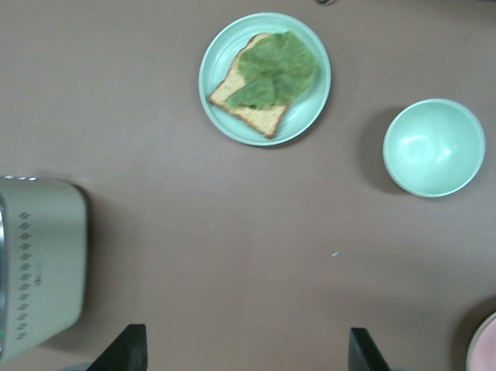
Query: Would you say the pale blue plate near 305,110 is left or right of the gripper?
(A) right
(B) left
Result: A
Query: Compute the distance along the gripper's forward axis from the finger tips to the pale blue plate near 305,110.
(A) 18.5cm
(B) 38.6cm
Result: B
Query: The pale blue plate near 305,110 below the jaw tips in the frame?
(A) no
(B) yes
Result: A
